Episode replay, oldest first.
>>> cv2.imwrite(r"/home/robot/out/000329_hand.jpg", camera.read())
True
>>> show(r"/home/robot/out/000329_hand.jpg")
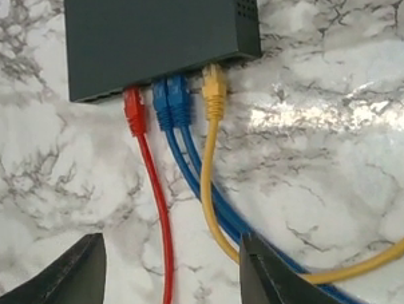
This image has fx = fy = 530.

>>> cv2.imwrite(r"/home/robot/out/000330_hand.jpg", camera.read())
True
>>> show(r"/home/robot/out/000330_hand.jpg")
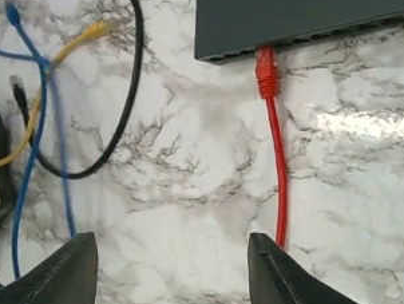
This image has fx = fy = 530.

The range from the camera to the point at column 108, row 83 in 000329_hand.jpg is 372 millimeters.
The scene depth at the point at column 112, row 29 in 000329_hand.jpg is 370 millimeters.
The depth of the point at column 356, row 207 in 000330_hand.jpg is 315 millimeters.
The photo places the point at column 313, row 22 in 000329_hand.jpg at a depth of 301 millimeters.
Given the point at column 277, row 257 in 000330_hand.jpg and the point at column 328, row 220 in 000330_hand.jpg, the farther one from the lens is the point at column 328, row 220 in 000330_hand.jpg.
